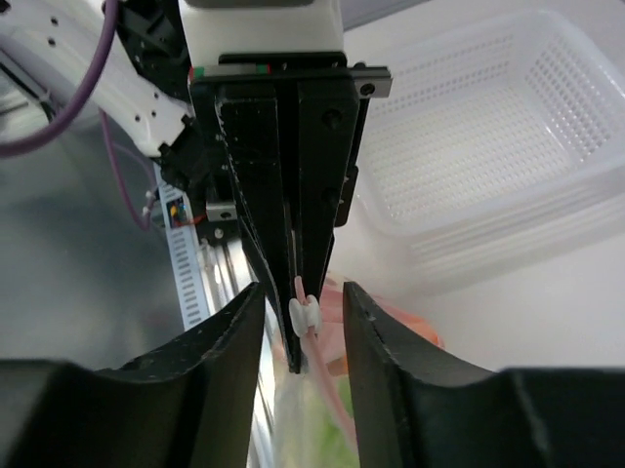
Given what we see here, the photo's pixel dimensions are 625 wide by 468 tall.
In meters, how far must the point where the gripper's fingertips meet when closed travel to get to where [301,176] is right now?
0.044

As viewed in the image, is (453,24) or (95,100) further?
(453,24)

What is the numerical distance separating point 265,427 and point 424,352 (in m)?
0.446

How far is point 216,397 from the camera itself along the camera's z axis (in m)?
0.074

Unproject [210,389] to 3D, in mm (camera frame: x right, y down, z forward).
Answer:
(-19, 28, 70)

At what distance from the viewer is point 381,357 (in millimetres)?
81

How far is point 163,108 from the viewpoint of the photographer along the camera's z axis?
445 millimetres

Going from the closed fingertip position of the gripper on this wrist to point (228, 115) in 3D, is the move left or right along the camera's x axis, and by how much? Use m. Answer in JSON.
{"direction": "left", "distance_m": 0.026}

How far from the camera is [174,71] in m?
0.252

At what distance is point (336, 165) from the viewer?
152 millimetres

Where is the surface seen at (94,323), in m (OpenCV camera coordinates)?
(-0.322, 0.127, 0.559)

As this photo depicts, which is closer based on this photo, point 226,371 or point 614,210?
point 226,371

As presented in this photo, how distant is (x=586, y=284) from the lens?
0.472m

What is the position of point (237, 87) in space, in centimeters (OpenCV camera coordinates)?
(-2.7, -5.3, 13.5)

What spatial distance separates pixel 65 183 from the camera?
669mm

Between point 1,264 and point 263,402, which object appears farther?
point 1,264

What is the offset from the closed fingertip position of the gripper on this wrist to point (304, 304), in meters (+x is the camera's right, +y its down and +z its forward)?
(0.000, 0.009, 0.015)

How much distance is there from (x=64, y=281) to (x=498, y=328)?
631 mm

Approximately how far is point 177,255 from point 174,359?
529mm

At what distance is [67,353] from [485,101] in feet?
2.397

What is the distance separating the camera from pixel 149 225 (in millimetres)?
607

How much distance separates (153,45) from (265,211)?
0.541 feet

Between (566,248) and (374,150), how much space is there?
29.5 cm

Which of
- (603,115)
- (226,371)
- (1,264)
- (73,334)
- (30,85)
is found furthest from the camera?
(30,85)

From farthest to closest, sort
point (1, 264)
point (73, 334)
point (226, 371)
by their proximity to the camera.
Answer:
point (1, 264), point (73, 334), point (226, 371)

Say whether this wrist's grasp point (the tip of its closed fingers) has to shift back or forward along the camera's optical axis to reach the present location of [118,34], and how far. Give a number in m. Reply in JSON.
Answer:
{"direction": "forward", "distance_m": 0.108}

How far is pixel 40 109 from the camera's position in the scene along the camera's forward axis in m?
0.712
